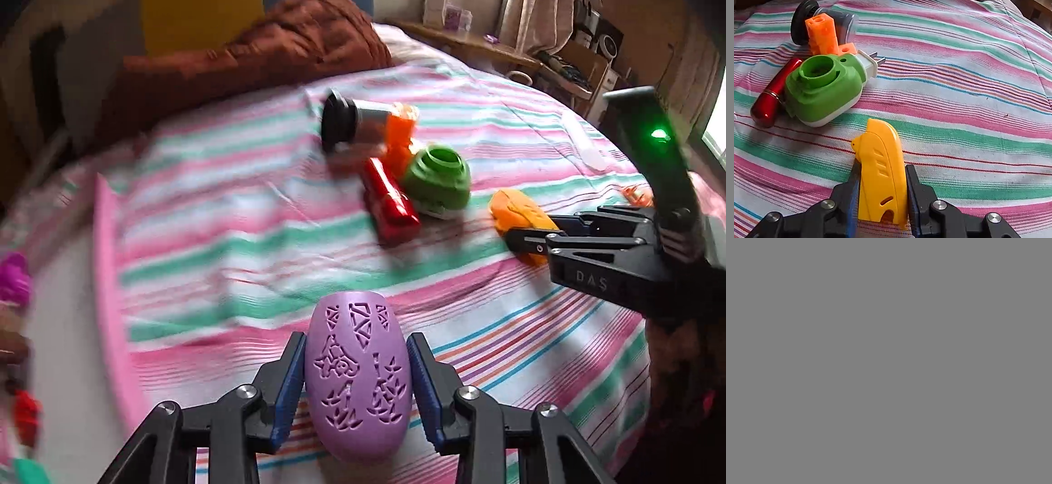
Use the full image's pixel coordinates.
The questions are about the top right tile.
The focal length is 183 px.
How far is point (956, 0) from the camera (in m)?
0.275
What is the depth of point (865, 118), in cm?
14.8
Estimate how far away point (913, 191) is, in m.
0.093
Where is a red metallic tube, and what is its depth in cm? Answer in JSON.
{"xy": [775, 93], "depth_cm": 13.3}
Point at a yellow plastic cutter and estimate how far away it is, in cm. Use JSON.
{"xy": [881, 175], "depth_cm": 10.2}
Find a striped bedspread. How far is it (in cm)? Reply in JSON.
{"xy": [943, 69], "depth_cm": 18.0}
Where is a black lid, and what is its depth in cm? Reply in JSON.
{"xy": [800, 22], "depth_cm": 16.0}
